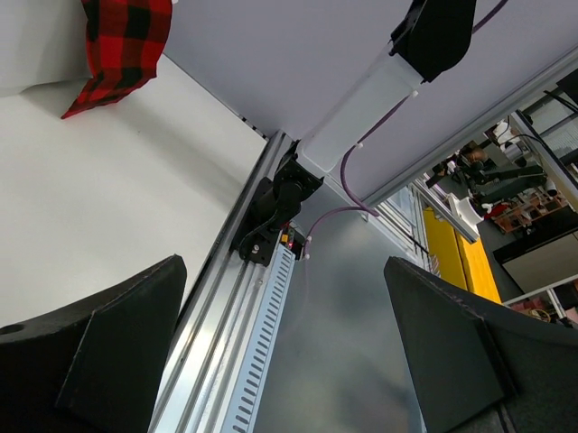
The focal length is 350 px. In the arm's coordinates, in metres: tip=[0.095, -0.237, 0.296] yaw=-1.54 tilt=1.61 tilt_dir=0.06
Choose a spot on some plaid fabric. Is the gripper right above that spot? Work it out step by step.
Plaid fabric: pixel (127, 31)
Going straight down, the gripper lands at: (78, 412)
Gap right in the image ~ -0.135 m (as if seen from straight overhead; perspective puts the point's pixel right of the landing spot)
Gap up in the image ~ 0.371 m
Image right, in the arm's axes = (cos(yaw), sin(yaw)) = (cos(-1.54), sin(-1.54)) = (0.031, -1.000)
Image up, in the arm's axes = (-sin(yaw), cos(yaw)) = (1.000, 0.031)
Move = gap right * image right + gap up * image up = -0.135 * (0.031, -1.000) + 0.371 * (1.000, 0.031) = (0.367, 0.147) m
Goal = tip + move = (0.095, -0.237) + (0.367, 0.147) = (0.462, -0.090) m
Distance to move = sqrt(0.367**2 + 0.147**2) = 0.395 m
Lined up (within 0.02 m)? 0.395 >= 0.02, so no
